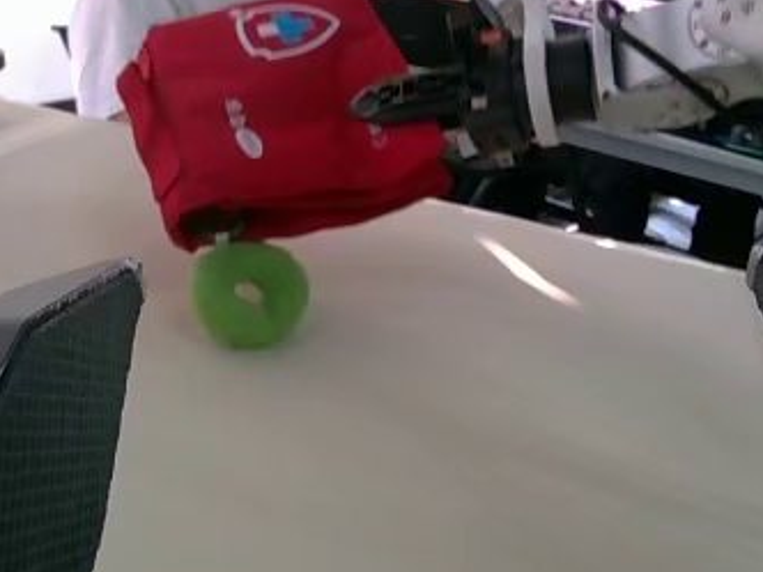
**Question:** i need the depth for the green roll seen at (249,292)
Give it in meters. Roughly is fine.
**Answer:** 0.45

**Question:** 0.023m: is the green roll seen at (249,292) wider than that? (yes/no)
**Answer:** Yes

